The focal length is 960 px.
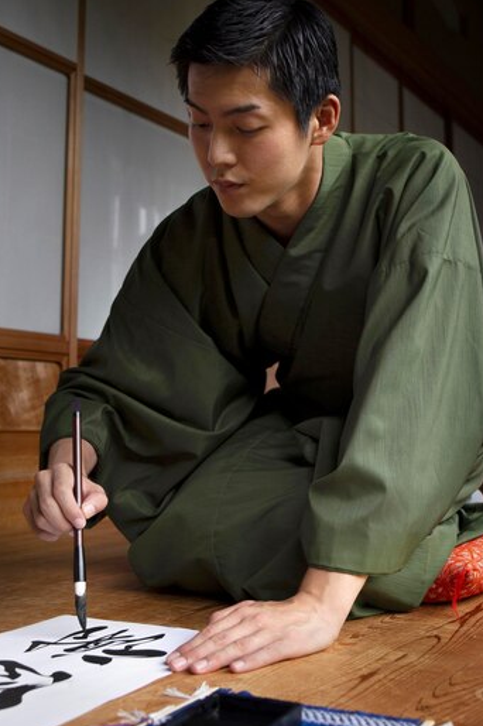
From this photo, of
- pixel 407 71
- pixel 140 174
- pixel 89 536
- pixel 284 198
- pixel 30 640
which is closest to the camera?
pixel 30 640

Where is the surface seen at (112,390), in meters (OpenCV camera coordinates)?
(-0.26, 0.06, 1.98)

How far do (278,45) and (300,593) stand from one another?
90 cm

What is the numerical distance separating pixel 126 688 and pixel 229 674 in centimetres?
15

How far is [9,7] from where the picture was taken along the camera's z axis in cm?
332

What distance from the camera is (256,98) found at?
1604mm

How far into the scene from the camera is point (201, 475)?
1.95 metres

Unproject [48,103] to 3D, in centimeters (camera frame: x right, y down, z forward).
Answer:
(-70, -94, 349)

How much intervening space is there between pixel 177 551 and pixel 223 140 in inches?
31.4

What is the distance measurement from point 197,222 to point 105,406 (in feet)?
1.41

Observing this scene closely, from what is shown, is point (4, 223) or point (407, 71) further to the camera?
point (407, 71)

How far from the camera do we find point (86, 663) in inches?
52.1

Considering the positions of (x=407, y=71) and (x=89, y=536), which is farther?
(x=407, y=71)

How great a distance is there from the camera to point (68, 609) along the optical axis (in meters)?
1.81

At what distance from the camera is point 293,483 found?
6.01ft

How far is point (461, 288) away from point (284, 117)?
422mm

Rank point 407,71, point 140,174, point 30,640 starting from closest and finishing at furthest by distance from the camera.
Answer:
point 30,640, point 140,174, point 407,71

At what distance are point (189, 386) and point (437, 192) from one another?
0.63 meters

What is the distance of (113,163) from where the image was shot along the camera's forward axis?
379 cm

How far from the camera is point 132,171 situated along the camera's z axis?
153 inches

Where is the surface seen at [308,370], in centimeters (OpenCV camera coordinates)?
(13, 2, 191)

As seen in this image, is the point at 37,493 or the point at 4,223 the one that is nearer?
the point at 37,493

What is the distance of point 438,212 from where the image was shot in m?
1.67
